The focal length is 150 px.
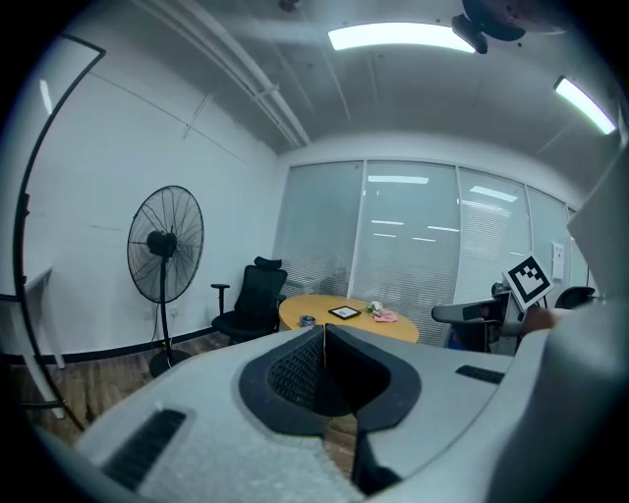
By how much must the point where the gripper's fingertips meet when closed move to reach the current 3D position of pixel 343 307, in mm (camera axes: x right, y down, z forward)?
(185, 363, 992)

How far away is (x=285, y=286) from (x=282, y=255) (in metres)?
0.390

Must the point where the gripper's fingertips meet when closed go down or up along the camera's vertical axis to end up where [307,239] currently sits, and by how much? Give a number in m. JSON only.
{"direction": "up", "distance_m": 0.221}

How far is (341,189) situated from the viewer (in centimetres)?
165.3

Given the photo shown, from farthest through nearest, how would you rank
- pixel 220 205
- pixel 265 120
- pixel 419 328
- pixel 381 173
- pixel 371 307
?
pixel 265 120
pixel 381 173
pixel 220 205
pixel 419 328
pixel 371 307

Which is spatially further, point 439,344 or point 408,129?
point 408,129

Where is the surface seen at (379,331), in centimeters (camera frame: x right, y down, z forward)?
(35.7, 45.8, 77.3)

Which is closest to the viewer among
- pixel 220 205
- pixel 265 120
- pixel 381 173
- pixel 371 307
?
pixel 371 307

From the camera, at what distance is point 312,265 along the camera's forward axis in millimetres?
1715

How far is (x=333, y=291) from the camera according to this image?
159.5 centimetres

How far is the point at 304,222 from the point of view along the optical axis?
1796mm

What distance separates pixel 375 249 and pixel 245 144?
195.0 cm

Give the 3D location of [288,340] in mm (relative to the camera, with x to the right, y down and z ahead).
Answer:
(-19, 54, 83)

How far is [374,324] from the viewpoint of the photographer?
2.852 ft

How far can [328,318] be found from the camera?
888mm

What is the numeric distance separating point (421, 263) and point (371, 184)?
1.000 metres

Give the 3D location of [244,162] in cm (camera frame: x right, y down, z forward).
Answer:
(-89.1, -109.1, 151.4)

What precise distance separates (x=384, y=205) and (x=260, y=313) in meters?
1.719

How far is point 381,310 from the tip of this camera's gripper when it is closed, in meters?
1.084

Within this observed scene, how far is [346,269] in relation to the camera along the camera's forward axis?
156.5cm

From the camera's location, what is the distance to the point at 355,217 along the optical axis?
1.574m

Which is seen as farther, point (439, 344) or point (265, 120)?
point (265, 120)

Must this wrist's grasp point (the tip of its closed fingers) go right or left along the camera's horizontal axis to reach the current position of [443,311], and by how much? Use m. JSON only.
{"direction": "right", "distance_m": 0.188}

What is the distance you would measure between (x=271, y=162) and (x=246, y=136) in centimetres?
53.2

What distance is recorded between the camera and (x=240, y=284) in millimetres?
1693

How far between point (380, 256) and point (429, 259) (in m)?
0.490
